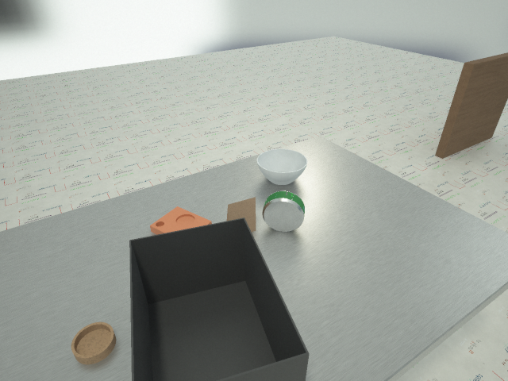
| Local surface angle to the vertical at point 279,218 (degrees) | 0 |
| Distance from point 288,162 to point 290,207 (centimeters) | 27.0 |
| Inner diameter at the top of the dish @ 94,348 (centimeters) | 5.0 |
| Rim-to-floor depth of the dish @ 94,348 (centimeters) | 1.2 |
